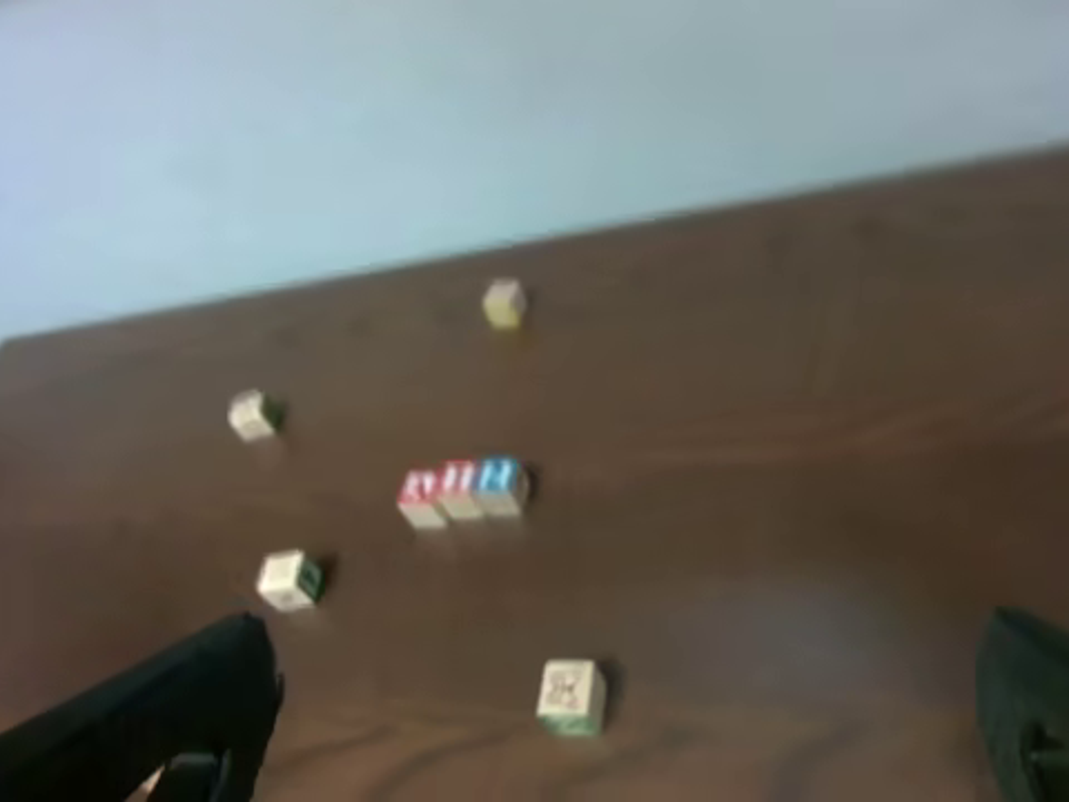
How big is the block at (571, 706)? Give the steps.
True size ≈ 4.3 cm
Edge pixels: (571, 660), (571, 736)
Size in pixels = 736 − 660 = 76 px
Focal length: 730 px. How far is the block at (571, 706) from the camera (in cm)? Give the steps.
Distance from the camera = focal length × true size / size in pixels = 730 × 4.3 / 76 = 41.3 cm
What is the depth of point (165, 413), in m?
0.76
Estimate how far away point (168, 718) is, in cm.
7.6
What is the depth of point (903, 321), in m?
0.57
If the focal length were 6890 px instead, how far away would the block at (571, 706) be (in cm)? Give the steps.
Distance from the camera = focal length × true size / size in pixels = 6890 × 4.3 / 76 = 389.8 cm
